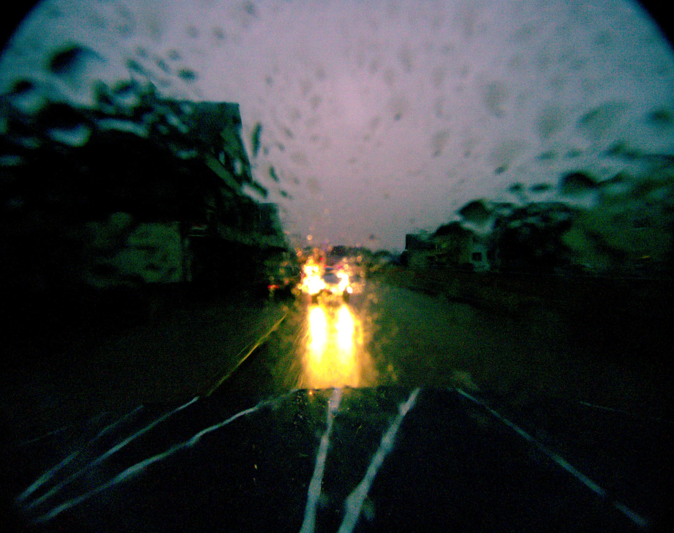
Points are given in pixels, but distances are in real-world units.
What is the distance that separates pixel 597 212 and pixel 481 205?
51.3 feet

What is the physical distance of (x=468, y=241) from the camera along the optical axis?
44.5m

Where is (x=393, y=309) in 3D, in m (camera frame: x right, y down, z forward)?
(2.00, 1.46, 8.66)

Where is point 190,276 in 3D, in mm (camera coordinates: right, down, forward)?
(-6304, 316, 10115)

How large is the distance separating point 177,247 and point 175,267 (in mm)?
851

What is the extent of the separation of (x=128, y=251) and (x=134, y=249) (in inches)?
8.6

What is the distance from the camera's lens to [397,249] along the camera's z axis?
49807 millimetres

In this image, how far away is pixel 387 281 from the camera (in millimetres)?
19759

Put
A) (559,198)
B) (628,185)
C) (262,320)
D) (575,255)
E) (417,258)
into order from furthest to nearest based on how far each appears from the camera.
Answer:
(417,258), (559,198), (575,255), (628,185), (262,320)

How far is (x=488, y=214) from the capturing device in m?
35.7

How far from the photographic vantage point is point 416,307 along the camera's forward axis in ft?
29.2

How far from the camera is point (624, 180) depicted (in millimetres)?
19222

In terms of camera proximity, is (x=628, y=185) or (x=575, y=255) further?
(x=575, y=255)

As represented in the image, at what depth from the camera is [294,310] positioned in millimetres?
9457

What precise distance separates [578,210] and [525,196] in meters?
16.1

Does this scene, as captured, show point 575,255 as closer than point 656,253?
No

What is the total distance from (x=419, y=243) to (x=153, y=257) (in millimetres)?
70981

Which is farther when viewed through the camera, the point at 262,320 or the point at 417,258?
the point at 417,258

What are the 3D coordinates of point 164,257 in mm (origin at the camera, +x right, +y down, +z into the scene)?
(-7368, -476, 10041)

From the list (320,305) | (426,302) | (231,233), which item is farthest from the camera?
(231,233)

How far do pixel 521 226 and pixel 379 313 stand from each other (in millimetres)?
33588

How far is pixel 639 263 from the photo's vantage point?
19758 millimetres

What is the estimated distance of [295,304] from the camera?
10.9 metres
